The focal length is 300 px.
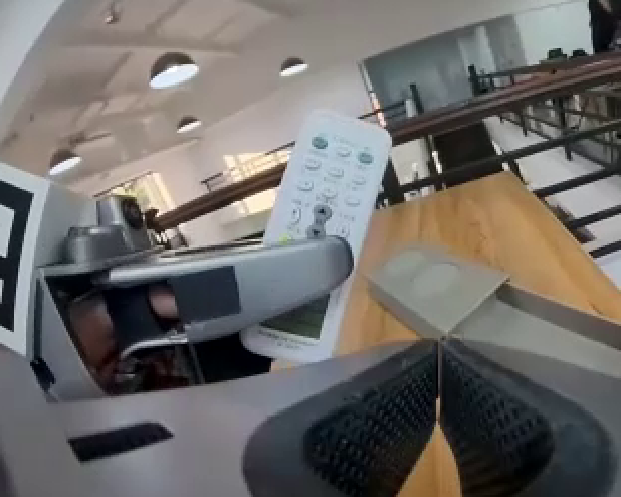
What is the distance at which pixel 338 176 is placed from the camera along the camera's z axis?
156mm

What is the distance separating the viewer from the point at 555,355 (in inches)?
11.34

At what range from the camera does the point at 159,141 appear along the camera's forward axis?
772.7 cm

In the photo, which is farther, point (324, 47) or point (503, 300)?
point (324, 47)

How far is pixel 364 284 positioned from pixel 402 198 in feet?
1.861

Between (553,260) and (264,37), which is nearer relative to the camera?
(553,260)

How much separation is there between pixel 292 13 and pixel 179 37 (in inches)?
93.43

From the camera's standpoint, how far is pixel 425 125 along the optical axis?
36.26 inches

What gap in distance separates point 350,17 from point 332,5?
1.535 ft

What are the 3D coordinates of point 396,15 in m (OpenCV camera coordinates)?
(1.429, -4.819, 5.047)

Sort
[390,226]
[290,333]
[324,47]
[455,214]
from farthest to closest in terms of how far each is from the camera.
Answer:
[324,47] > [390,226] > [455,214] > [290,333]

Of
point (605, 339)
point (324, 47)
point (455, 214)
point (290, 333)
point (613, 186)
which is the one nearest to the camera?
point (290, 333)

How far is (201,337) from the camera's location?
0.132m

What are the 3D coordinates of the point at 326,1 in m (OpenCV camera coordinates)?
(-0.075, -5.042, 5.260)

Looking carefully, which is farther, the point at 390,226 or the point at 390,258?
the point at 390,226

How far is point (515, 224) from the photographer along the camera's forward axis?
0.547 m

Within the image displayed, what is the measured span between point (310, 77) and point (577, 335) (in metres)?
7.224

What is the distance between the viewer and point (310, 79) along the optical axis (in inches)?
251.31

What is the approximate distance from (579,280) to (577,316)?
0.124 metres

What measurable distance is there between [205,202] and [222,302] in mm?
1346

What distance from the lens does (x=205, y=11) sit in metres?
4.395

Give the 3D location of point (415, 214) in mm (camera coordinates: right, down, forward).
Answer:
(295, -94, 842)

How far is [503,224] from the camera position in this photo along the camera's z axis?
22.51 inches
